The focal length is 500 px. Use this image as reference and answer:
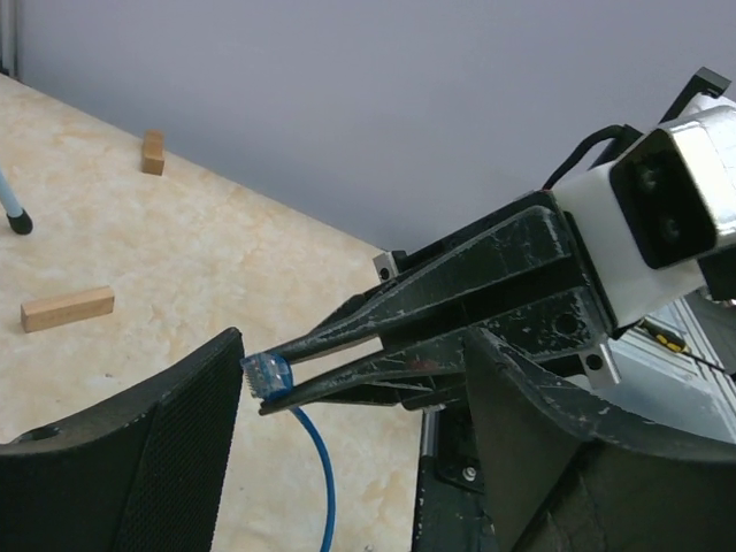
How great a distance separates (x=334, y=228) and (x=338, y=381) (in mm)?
582

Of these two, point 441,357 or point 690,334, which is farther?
point 690,334

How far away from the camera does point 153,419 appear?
80 millimetres

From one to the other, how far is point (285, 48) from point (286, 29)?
25 millimetres

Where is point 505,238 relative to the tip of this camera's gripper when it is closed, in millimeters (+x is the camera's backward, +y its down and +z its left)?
(-34, -33, -54)

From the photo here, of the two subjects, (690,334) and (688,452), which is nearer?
(688,452)

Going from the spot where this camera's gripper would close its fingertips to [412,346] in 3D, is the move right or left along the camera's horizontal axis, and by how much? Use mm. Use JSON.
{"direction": "right", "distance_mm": 20}

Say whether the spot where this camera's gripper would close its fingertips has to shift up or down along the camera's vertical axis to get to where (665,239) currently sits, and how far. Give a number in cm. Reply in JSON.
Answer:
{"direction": "up", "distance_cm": 3.1}

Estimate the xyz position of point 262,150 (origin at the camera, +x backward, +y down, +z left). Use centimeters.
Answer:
(-75.6, -19.3, 16.1)

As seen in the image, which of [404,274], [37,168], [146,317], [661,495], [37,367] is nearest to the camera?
[661,495]

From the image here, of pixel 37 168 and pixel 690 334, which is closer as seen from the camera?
pixel 37 168

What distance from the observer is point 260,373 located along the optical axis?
164mm

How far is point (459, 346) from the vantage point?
18.2 centimetres

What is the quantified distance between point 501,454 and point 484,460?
0.014 metres

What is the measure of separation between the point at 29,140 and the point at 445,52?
54.2 cm

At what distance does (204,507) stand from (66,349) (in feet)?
1.309

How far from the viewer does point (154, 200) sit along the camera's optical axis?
625 mm

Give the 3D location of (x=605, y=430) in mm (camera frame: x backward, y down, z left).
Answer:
(-73, 23, -35)

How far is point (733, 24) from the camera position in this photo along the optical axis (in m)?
0.588

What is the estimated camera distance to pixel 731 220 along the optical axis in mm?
144

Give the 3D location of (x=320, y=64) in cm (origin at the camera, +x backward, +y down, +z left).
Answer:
(-67.5, -28.9, 6.6)

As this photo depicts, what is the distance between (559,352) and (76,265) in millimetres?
493

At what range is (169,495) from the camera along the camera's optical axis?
3.38 inches

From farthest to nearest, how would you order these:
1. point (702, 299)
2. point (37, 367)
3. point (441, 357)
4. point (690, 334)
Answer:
point (702, 299) > point (690, 334) > point (37, 367) > point (441, 357)

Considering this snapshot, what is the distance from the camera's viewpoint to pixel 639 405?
732mm

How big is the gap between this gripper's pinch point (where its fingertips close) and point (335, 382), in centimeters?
3.8

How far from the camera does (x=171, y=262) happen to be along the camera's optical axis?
558 millimetres
